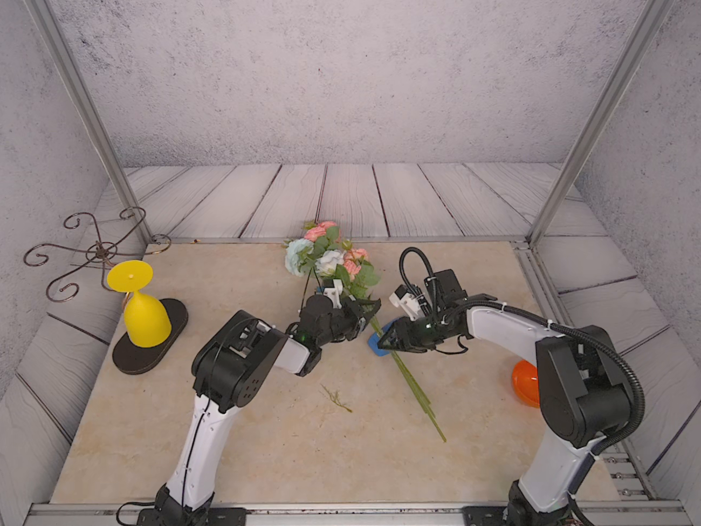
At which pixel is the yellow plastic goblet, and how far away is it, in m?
(148, 326), 0.768 m
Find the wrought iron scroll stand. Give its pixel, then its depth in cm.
(98, 251), 76.9 cm
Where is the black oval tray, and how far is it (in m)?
(128, 358), 0.960 m
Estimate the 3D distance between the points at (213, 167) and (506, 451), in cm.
96.7
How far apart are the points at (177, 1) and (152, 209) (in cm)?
56.1
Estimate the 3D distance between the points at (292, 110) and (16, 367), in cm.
77.1
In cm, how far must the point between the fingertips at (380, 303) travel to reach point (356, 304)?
7.4
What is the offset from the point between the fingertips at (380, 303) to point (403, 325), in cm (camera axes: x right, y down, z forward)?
2.8, 3.5, -13.0
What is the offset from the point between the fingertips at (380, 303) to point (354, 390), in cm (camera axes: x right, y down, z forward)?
-6.6, 19.7, -3.8
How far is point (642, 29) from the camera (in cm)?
81.8
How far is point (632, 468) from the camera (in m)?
0.836
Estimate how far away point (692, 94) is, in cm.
74.1
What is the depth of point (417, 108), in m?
0.965
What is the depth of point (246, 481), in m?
0.805
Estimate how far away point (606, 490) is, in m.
0.798
